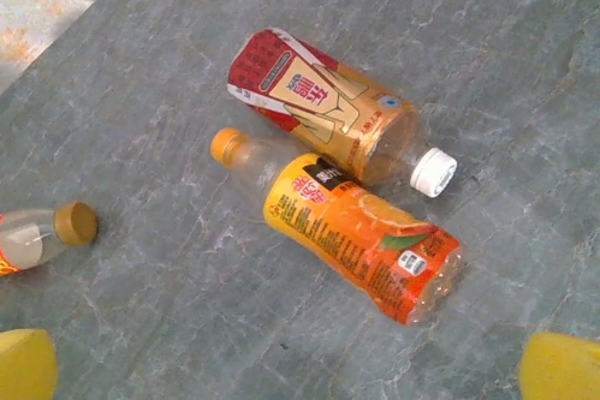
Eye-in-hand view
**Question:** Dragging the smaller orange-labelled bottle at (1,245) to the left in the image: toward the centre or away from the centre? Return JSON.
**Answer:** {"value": "away from the centre"}

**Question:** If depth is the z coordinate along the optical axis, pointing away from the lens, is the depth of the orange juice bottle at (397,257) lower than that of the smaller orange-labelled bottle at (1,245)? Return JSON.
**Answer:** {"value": "yes"}

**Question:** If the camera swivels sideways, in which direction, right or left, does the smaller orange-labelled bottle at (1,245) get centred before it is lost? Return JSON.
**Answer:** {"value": "left"}

